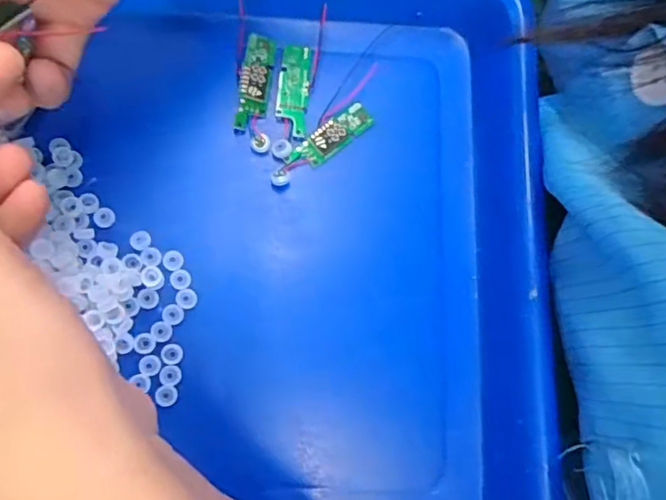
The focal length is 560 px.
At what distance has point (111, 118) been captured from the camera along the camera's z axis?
0.832ft

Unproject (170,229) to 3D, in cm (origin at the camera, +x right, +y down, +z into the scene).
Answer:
(-8.0, -1.0, 26.9)

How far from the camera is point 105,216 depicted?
21.9 cm

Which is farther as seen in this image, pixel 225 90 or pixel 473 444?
pixel 225 90

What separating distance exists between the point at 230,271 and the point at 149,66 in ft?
0.336

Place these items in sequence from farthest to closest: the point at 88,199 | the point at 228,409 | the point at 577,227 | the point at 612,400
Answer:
the point at 228,409 → the point at 88,199 → the point at 577,227 → the point at 612,400

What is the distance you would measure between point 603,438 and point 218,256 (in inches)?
7.12

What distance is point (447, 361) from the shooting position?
0.255 metres

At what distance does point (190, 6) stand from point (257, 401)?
178 millimetres

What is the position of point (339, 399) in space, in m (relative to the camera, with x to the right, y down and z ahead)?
(0.003, 0.068, 0.253)

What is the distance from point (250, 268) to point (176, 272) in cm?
6.3

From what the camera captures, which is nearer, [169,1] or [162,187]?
[169,1]

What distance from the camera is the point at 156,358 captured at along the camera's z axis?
0.211 metres

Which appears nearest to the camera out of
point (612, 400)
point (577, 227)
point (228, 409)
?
point (612, 400)

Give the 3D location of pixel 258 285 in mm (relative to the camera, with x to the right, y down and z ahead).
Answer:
(-37, 18, 276)

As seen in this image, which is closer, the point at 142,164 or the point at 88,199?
the point at 88,199

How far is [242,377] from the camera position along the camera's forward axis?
26.0 centimetres

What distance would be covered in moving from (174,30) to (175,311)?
0.126 m

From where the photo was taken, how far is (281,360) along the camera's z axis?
0.264 m

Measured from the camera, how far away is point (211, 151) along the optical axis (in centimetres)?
27.3

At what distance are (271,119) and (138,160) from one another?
71 millimetres

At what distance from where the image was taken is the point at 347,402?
0.252 metres

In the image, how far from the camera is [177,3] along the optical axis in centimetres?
23.9
